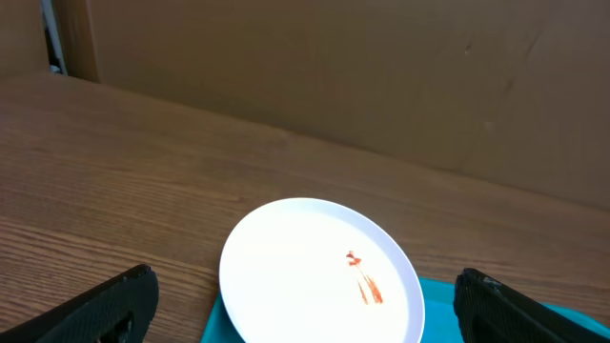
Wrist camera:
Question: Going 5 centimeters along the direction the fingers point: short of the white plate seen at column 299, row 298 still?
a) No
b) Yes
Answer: b

